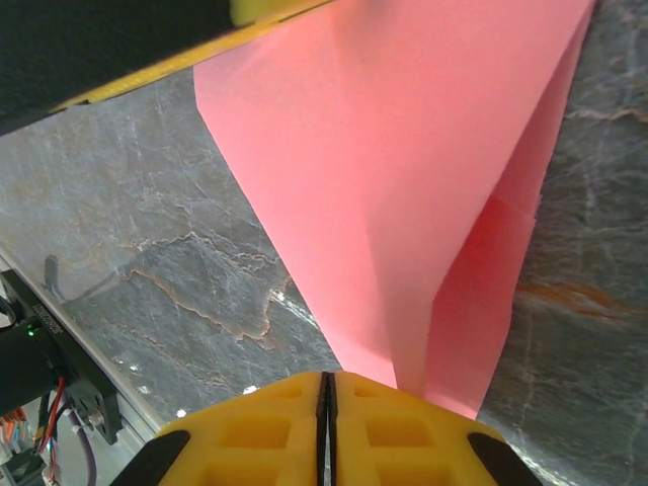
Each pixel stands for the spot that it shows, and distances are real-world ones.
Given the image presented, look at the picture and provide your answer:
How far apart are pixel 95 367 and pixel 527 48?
13.37 inches

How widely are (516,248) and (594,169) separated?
0.02 m

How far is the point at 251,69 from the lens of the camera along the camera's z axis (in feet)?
0.34

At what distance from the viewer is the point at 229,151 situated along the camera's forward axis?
11.8cm

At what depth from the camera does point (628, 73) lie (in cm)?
5.7

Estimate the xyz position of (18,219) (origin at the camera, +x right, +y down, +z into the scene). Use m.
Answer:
(-0.239, -0.016, 0.303)

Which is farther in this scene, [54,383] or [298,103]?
[54,383]

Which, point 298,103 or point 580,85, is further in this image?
point 298,103

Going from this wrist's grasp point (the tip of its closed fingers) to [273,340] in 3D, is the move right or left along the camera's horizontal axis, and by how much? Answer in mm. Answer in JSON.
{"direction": "left", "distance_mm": 19}

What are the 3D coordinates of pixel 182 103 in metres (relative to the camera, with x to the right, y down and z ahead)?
(-0.046, -0.043, 0.125)

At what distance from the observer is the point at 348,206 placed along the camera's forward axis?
3.82 inches

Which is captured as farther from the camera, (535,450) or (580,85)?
(535,450)

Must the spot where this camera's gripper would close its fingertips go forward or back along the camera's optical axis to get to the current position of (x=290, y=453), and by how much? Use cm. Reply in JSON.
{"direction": "back", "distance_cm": 3.5}

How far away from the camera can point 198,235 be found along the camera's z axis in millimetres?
145

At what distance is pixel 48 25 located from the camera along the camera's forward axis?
0.138ft

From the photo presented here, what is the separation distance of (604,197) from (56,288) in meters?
0.35

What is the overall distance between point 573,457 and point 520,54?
80 mm

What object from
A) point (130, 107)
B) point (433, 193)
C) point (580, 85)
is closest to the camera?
point (580, 85)

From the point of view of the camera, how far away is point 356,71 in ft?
0.28

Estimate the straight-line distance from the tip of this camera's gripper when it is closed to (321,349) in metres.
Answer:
0.03

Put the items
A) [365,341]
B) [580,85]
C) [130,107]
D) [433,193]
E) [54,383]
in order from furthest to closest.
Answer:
[54,383], [130,107], [365,341], [433,193], [580,85]

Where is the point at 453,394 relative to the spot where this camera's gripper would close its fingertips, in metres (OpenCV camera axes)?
(0.030, 0.002, 0.002)

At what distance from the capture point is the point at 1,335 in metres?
0.32

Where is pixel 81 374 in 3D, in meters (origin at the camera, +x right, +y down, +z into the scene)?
(-0.187, 0.102, 0.298)

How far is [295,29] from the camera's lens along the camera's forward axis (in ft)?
0.29

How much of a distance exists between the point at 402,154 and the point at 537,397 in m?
0.06
